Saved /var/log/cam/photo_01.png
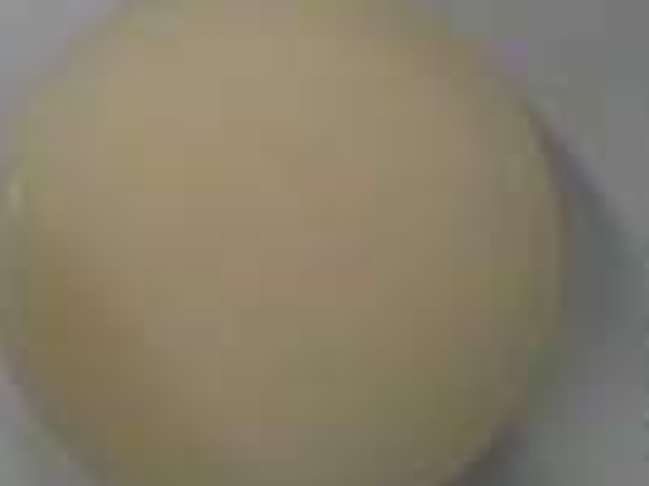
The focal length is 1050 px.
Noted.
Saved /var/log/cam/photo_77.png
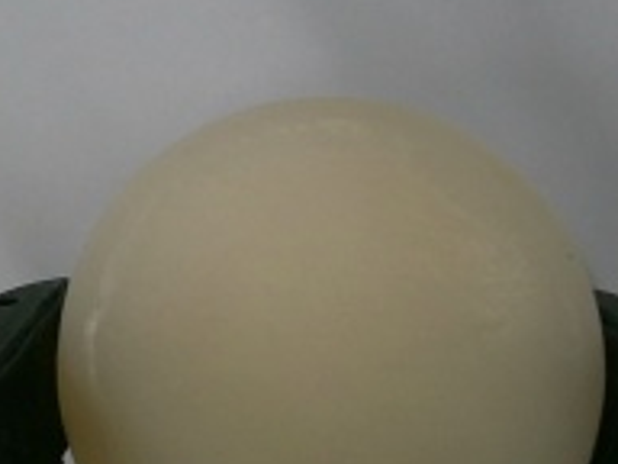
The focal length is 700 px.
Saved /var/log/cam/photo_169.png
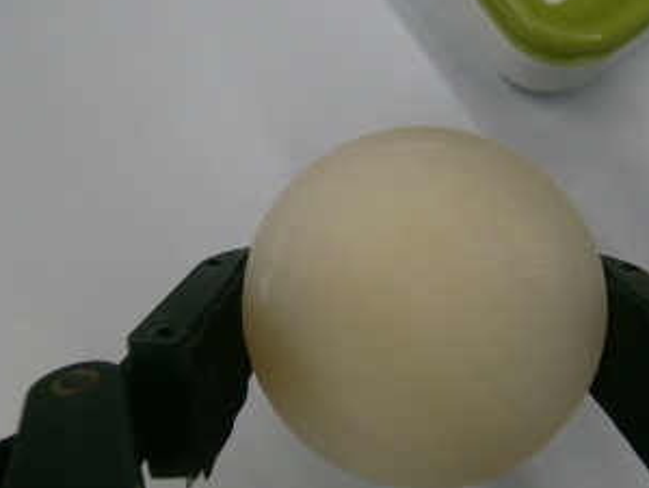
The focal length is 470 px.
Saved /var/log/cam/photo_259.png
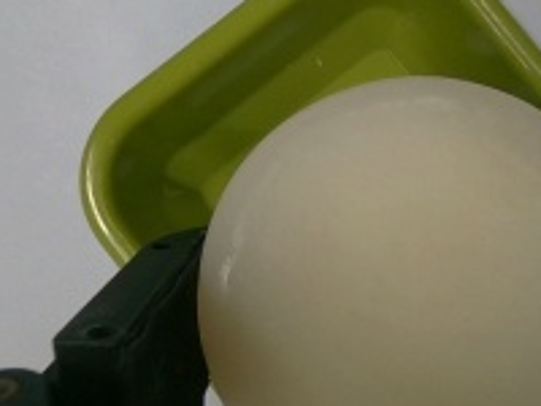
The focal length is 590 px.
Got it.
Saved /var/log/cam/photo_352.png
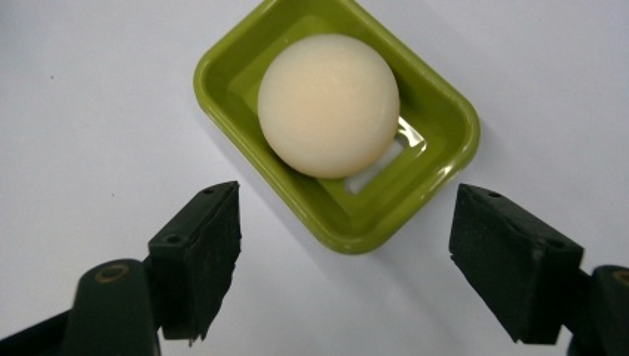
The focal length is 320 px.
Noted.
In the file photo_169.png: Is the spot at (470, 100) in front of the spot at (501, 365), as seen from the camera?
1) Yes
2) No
2
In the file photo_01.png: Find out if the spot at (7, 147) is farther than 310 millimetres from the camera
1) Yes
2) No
2
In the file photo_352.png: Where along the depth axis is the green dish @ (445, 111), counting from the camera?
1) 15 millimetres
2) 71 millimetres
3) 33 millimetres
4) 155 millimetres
4
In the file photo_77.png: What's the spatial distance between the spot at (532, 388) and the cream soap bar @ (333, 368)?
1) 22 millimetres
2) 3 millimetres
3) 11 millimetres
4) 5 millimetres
1
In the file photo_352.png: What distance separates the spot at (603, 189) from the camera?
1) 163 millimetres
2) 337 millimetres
1
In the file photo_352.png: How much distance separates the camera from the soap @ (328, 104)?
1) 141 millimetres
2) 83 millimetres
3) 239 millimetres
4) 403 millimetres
1
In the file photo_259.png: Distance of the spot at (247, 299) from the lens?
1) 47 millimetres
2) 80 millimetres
2
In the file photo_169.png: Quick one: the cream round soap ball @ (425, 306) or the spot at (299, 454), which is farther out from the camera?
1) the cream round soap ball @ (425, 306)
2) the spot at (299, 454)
2
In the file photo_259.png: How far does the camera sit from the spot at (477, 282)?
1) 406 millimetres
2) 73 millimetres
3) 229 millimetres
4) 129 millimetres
2
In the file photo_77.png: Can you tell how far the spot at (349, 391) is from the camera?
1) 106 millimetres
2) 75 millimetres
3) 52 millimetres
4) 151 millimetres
2
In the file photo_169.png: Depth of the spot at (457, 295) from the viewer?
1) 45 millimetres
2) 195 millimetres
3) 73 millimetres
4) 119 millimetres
3
